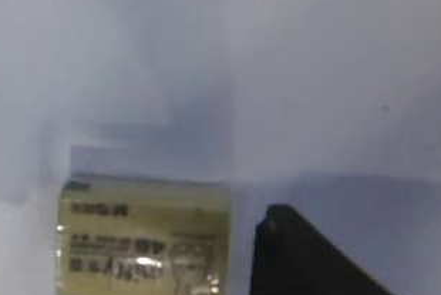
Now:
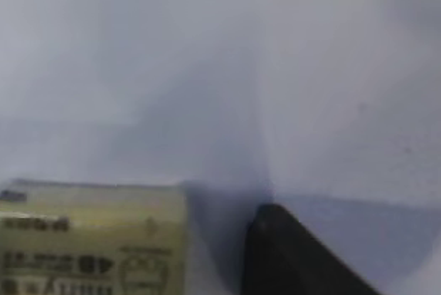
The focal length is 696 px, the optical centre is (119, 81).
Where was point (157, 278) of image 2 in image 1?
[203, 261]
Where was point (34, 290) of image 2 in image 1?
[96, 267]
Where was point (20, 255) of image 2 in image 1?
[85, 236]
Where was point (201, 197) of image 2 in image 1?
[242, 192]
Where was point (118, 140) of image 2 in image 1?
[170, 140]
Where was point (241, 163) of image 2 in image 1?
[277, 163]
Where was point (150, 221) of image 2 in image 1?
[197, 210]
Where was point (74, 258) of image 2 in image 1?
[131, 240]
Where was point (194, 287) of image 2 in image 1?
[235, 272]
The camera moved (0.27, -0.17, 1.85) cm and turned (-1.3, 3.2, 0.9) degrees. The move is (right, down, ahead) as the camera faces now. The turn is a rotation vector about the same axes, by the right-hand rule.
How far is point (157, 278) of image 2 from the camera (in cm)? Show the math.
Same point in image 1: (203, 261)
Lens distortion: small
Without the rotation = (203, 261) rotated by (1.3, -3.2, -0.9) degrees = (166, 242)
Parallax in y = 242 - 278 = -36 px
Pixels from centre = 242 - 81 = 161 px
Depth = (focal length · move down - pixels from centre · move ahead) / parallax = (696 · (-0.17) - 161 · 1.85) / (-36) = (-118.32 - 297.85) / (-36) = -416.17 / (-36) = 11.6 cm
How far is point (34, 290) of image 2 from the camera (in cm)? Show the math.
Same point in image 1: (96, 267)
Lens distortion: small
Without the rotation = (96, 267) rotated by (1.3, -3.2, -0.9) degrees = (60, 251)
Parallax in y = 251 - 290 = -39 px
Pixels from centre = 251 - 81 = 170 px
Depth = (focal length · move down - pixels from centre · move ahead) / parallax = (696 · (-0.17) - 170 · 1.85) / (-39) = (-118.32 - 314.5) / (-39) = -432.82 / (-39) = 11.1 cm
